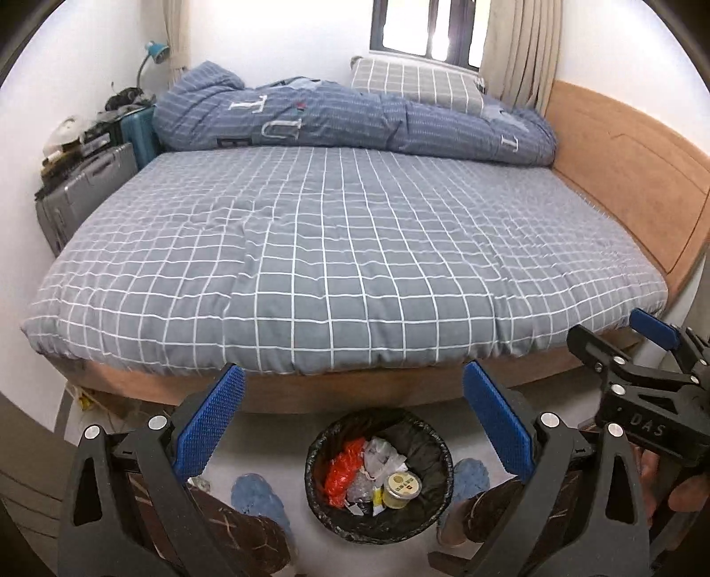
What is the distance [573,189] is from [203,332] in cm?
165.3

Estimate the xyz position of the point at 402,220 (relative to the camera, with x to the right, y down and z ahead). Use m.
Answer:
(0.101, -0.143, 0.534)

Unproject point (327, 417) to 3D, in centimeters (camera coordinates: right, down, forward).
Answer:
(-7.3, 36.7, 73.3)

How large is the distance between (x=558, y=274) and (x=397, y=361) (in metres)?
0.41

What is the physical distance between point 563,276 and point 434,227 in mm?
306

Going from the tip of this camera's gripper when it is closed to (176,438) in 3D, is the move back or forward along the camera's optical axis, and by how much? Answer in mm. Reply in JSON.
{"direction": "back", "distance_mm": 70}

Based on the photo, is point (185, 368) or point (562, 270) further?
point (562, 270)

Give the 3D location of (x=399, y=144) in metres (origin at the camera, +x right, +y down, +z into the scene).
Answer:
(0.182, -0.565, 0.937)

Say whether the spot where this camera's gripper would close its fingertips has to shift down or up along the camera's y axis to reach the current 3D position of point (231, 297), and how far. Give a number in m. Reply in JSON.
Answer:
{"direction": "up", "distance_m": 0.026}

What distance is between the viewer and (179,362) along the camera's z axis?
318 millimetres

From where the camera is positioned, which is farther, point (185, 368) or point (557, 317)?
point (557, 317)

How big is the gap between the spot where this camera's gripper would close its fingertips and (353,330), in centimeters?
21.4

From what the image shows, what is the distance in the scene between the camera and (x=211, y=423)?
0.263 feet

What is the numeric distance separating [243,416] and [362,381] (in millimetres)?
505

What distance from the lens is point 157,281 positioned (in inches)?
13.80

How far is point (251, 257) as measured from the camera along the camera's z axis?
402mm

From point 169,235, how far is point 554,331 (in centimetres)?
73.6

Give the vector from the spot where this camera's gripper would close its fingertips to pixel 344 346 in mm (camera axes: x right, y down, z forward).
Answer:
(-9, 34, 208)

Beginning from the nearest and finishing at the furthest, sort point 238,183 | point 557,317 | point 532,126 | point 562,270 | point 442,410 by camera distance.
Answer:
1. point 557,317
2. point 562,270
3. point 238,183
4. point 442,410
5. point 532,126

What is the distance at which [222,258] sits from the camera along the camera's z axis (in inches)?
16.09

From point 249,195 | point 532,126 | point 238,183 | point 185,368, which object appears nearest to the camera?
point 185,368

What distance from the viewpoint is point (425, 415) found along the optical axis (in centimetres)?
75.4

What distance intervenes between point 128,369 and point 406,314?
0.45 metres

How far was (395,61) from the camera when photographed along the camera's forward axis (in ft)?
3.29

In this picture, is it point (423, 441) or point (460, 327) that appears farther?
point (423, 441)

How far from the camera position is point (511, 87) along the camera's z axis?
3.419 ft

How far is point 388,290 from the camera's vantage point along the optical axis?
0.38 meters
